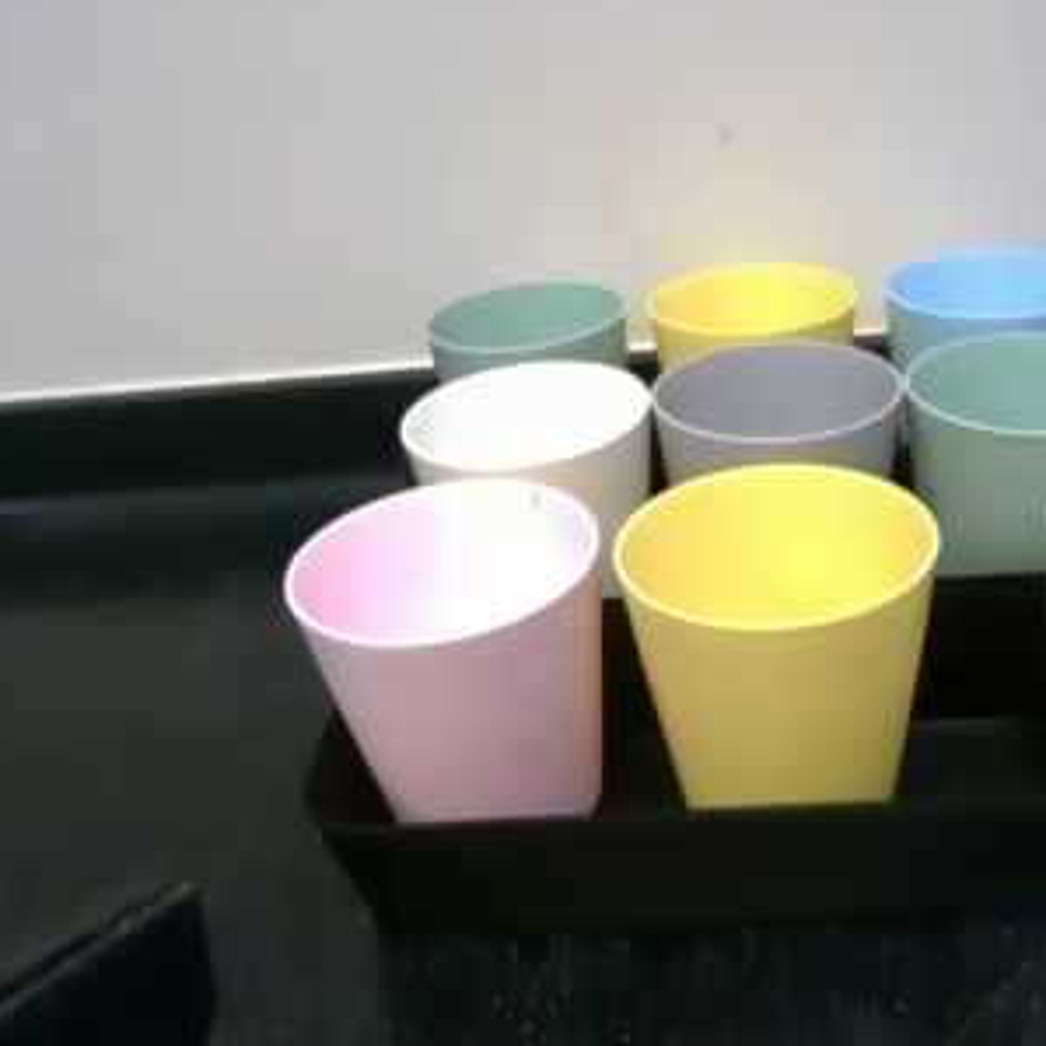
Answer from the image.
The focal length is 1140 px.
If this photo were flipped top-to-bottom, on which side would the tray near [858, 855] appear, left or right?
right

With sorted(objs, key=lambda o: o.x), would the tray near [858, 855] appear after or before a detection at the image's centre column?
after

